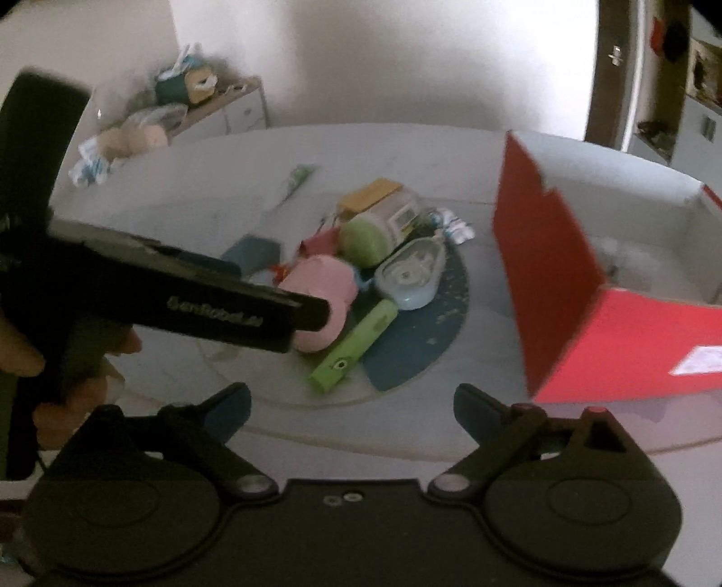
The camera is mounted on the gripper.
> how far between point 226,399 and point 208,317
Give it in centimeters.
2.8 cm
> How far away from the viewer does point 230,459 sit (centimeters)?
6.5 cm
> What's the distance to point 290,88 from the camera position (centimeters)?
102.5 cm
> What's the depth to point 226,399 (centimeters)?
10.4 cm
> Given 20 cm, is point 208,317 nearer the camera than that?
yes
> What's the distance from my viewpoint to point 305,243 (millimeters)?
288 mm
